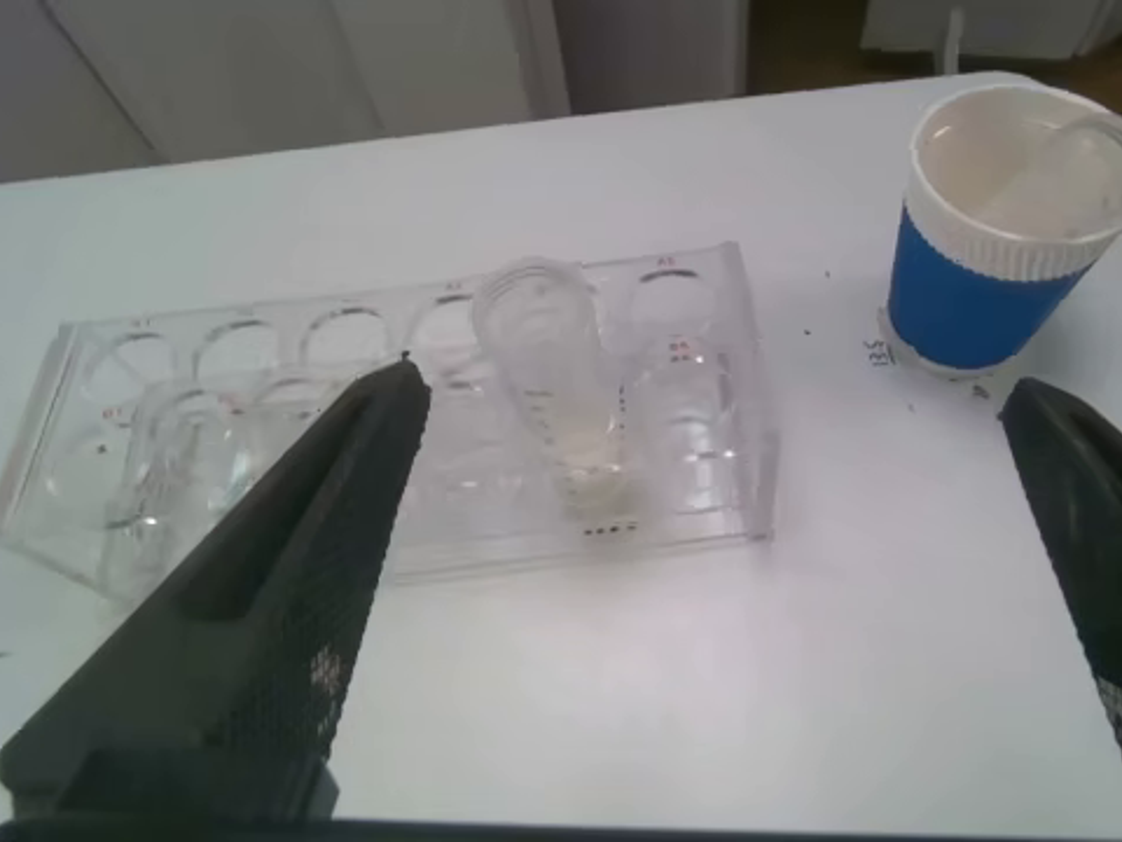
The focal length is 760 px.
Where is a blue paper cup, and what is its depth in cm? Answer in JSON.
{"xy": [1034, 167], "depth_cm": 26.1}
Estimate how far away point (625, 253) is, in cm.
35.1
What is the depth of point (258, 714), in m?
0.073
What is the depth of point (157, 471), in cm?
23.6
